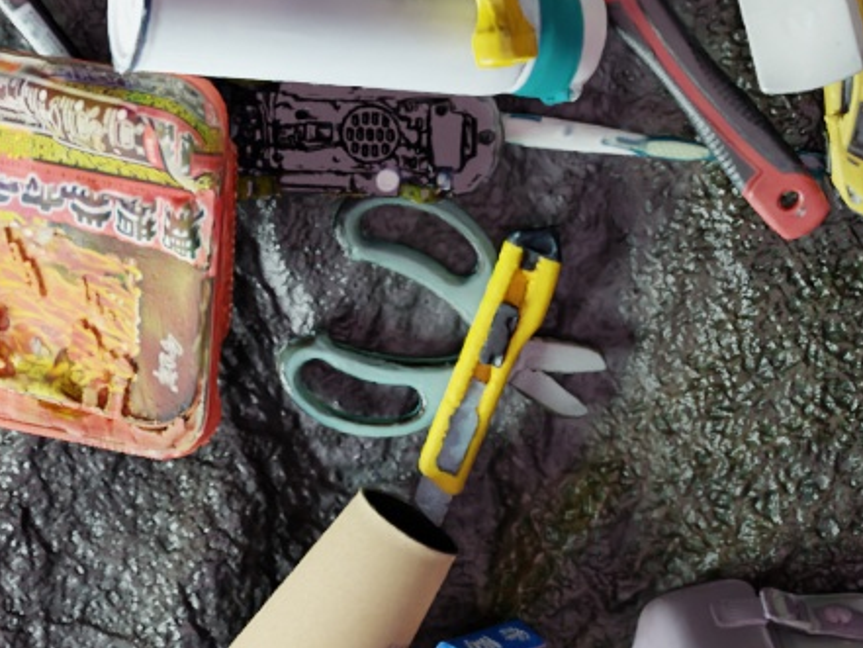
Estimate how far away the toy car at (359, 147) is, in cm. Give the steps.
Endpoints: (233, 137), (504, 141)
Physical size ≈ 13.4 cm
Apparent size = √((504 − 233)² + (141 − 137)²) = 271 px
Focal length ≈ 1800 px
Depth = focal length × physical size / apparent size = 1800 × 13.4 / 271 = 89.0 cm
